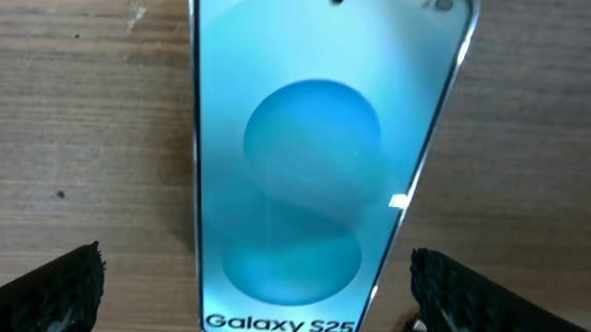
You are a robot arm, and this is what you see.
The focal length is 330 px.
If a tool sweeps the phone leftward in the camera image, does the phone get closer to the silver strip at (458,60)?
No.

If a crop box centered on the silver strip were slid until it was centered on the phone, would it slide left or right?
Left.

